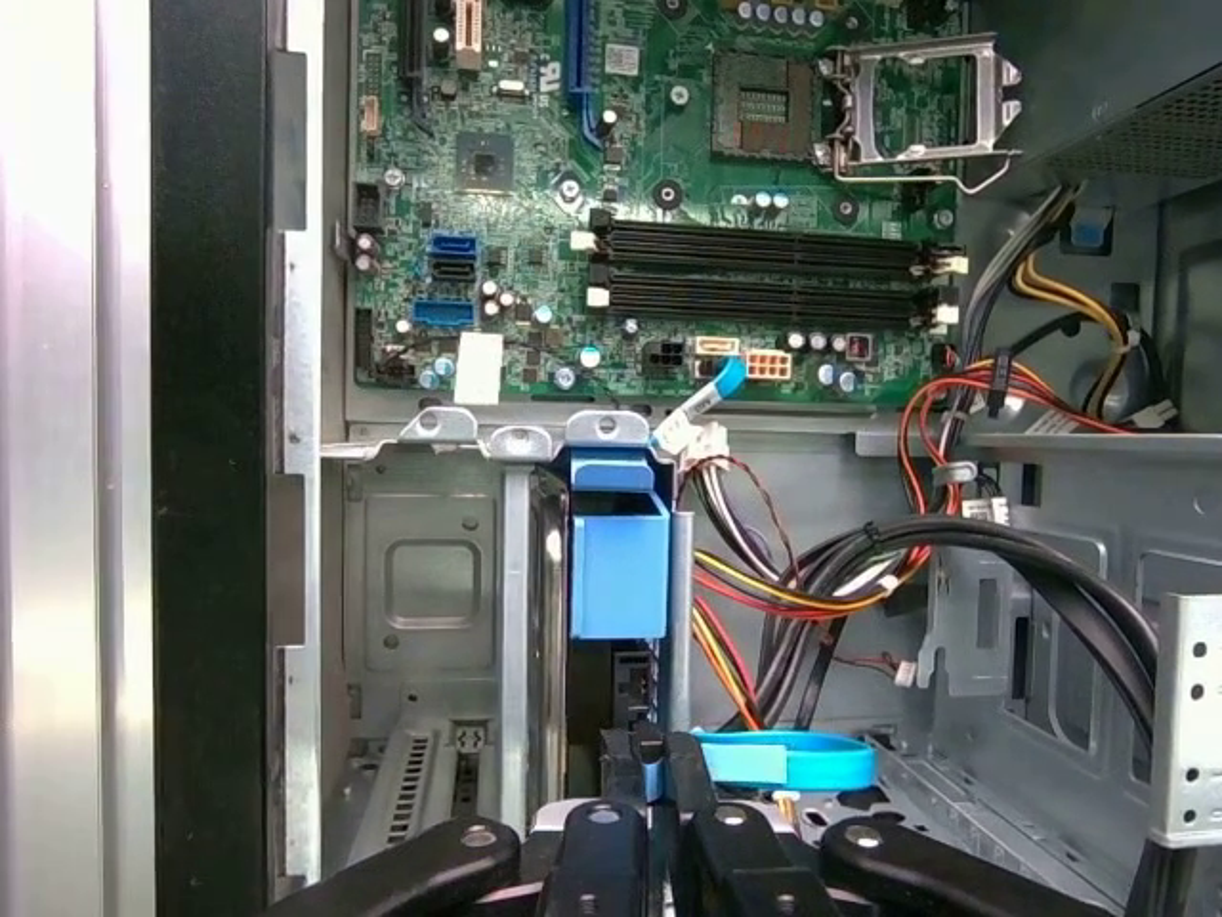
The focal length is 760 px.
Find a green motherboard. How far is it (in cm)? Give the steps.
Location: (554, 172)
Endpoints: (354, 194), (954, 204)
Size in the image = sqrt((954 - 354)^2 + (204 - 194)^2) = 600 px
Actual size ≈ 24.4 cm
Depth = focal length * actual size / size in the image = 760 * 24.4 / 600 = 30.9 cm
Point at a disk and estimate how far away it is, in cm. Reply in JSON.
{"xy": [621, 554], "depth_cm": 16.0}
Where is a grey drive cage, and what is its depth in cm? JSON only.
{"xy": [516, 650], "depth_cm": 16.2}
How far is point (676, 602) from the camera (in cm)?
17.0
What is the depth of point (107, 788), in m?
0.296
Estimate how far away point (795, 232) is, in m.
0.304
